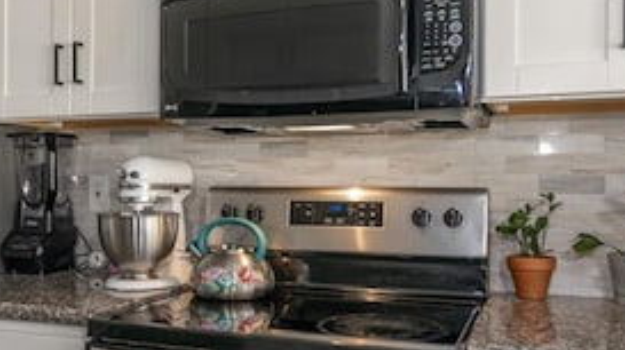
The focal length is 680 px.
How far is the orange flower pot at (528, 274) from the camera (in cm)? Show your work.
Edges: (505, 263), (556, 263)
Actual span ≈ 12.9 cm
Apparent span = 556 − 505 = 51 px
Distance = focal length × actual span ÷ apparent span = 680 × 12.9 ÷ 51 = 172.0 cm
